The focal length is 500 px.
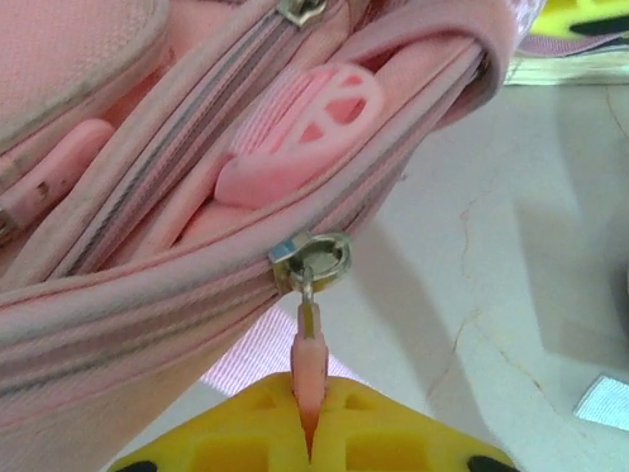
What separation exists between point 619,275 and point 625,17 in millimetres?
151

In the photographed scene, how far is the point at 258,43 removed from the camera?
0.111 metres

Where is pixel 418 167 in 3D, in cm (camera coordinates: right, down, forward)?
(5.0, -3.3, 23.8)

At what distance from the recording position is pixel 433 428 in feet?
0.238

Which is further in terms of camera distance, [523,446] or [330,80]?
[523,446]

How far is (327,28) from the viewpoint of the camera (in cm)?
11.8

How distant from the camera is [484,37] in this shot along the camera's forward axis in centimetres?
9.3

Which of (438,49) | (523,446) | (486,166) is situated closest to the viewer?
(438,49)

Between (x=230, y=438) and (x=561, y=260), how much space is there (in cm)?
19.5

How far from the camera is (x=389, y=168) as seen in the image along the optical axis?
0.301ft

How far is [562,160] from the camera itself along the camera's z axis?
0.249 m

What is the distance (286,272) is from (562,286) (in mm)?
176

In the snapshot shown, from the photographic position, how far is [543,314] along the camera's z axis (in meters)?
0.211

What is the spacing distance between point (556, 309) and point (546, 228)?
0.128 ft

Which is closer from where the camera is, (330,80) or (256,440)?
(256,440)

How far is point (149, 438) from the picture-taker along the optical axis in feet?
0.578

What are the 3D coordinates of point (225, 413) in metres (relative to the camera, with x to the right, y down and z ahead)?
(-0.014, 0.028, 0.078)

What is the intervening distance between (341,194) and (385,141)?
0.52 inches

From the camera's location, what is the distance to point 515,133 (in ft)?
0.832

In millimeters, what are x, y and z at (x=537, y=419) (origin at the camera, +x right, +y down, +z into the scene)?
(84, 69, 191)

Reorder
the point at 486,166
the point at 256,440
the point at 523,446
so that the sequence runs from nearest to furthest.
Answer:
the point at 256,440 < the point at 523,446 < the point at 486,166

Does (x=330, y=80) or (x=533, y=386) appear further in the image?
(x=533, y=386)
